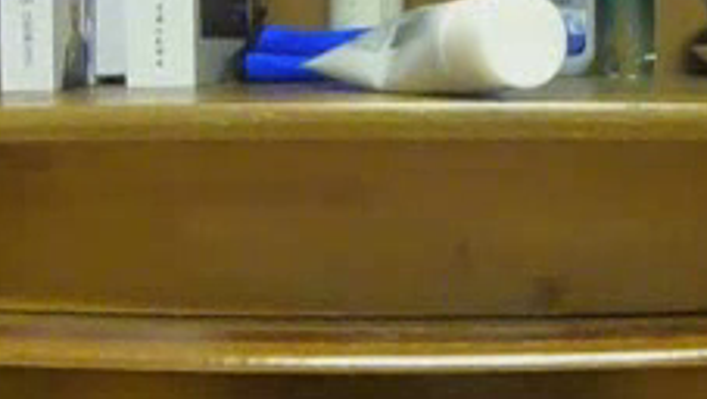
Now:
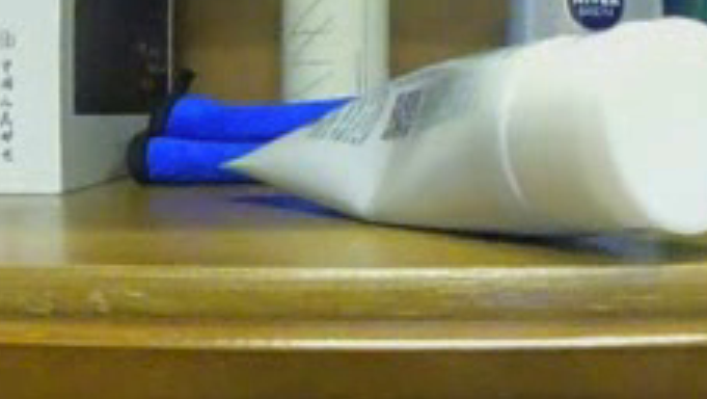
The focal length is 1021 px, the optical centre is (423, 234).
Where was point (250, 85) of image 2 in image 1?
[308, 17]
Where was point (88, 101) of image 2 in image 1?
[207, 30]
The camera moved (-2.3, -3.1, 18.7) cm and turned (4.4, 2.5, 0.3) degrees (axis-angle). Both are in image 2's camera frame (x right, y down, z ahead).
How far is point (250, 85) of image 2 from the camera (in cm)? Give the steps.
In image 1: (308, 17)
Lens distortion: too large to triangulate
Estimated depth: about 48.1 cm
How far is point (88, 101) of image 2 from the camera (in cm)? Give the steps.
In image 1: (207, 30)
Lens distortion: too large to triangulate
Estimated depth: about 31.2 cm
